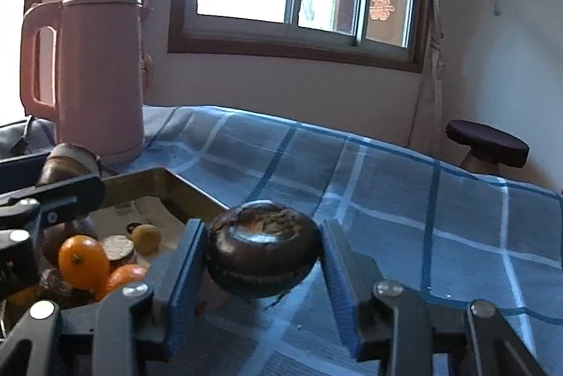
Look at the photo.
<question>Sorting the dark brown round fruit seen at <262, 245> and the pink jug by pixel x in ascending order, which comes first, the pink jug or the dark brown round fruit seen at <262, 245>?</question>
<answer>the pink jug</answer>
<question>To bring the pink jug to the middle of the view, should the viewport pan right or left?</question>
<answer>left</answer>
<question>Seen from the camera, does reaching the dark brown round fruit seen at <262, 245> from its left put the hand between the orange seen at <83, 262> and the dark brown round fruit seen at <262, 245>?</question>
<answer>yes</answer>
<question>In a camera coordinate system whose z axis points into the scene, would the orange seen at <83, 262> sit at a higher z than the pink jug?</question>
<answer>no</answer>
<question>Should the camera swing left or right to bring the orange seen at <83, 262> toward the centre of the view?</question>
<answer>left</answer>
